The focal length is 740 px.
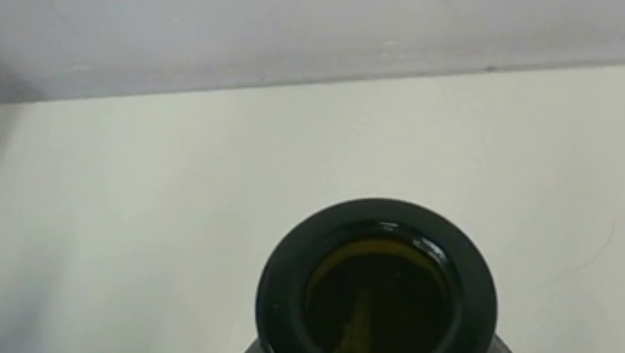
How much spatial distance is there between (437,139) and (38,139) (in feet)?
1.057

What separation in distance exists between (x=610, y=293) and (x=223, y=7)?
1.055ft

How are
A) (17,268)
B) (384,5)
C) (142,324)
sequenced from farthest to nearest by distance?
(17,268)
(384,5)
(142,324)

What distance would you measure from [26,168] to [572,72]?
1.344ft

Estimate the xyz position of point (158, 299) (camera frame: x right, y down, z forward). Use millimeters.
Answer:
(-96, 79, 477)

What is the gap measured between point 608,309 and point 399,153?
0.558 ft

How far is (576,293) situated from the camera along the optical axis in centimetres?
38.6

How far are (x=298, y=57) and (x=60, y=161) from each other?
0.199m

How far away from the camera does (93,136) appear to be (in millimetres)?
592

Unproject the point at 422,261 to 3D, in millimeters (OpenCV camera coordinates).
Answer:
(15, 12, 99)

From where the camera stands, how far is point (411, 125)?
19.44 inches

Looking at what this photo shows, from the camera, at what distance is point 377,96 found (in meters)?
0.519

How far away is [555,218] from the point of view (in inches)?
16.44

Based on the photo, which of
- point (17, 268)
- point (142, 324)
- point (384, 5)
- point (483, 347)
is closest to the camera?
point (483, 347)

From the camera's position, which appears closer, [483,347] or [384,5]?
[483,347]

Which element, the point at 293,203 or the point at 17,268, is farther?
the point at 17,268

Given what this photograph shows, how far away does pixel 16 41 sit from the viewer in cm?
60.9

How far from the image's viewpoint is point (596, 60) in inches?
19.31

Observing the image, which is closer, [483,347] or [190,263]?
[483,347]

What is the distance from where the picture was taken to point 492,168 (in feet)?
1.485

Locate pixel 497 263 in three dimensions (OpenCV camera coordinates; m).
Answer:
(0.106, 0.050, 0.413)

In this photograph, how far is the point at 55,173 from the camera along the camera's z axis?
0.579m

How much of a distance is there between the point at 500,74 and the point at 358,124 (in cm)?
10.2
